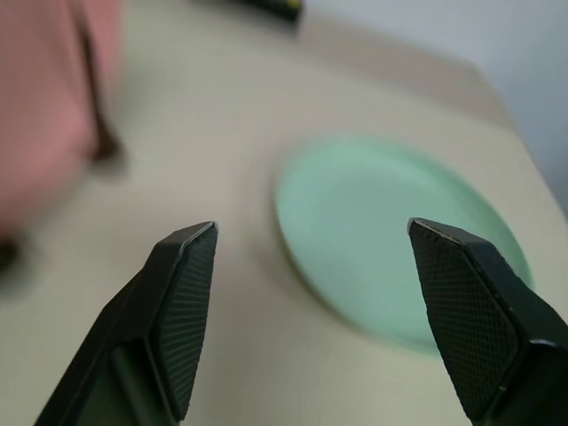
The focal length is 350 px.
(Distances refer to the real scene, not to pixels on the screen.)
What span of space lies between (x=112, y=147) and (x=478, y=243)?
0.22 m

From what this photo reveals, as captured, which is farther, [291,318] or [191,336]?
[291,318]

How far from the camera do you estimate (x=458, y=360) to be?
7.6 cm

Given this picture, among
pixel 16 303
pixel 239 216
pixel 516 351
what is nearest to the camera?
pixel 516 351

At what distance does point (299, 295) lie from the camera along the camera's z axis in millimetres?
202

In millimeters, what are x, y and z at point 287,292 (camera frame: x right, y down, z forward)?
(5, 46, 202)

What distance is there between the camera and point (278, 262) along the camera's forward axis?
0.705 feet

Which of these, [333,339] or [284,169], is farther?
[284,169]

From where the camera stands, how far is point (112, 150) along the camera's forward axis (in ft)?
0.75

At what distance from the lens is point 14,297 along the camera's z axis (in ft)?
0.53

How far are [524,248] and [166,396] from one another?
0.31 metres

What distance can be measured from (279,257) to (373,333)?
69 millimetres

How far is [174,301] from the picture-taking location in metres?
0.07

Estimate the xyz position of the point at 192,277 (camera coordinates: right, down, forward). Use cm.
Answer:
(-1.9, 1.4, 7.7)

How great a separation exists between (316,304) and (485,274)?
0.460 ft

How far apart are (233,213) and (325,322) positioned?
8.9cm

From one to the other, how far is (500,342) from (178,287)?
0.198ft

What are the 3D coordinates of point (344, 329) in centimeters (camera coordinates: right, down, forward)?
(3.6, 6.5, 19.3)

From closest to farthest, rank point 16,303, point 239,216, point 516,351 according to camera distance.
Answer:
1. point 516,351
2. point 16,303
3. point 239,216

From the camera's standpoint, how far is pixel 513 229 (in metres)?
0.30

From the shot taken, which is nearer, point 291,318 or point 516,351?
point 516,351

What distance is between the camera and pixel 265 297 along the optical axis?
7.70 inches

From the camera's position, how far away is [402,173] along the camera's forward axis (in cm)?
31.2
